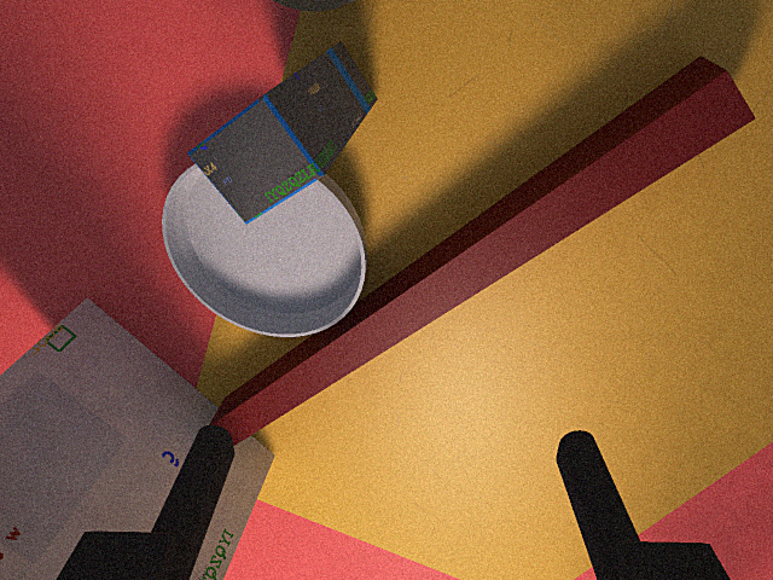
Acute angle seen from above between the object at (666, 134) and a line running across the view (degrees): 44 degrees
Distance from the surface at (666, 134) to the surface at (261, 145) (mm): 124 millimeters
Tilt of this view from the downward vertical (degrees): 35 degrees
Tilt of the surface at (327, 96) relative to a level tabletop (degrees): 90 degrees
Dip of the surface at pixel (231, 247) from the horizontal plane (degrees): 0 degrees
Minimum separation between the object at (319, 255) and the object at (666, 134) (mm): 4 millimeters
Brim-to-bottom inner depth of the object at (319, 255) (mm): 13 millimeters
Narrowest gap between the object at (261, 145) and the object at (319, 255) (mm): 8 millimeters
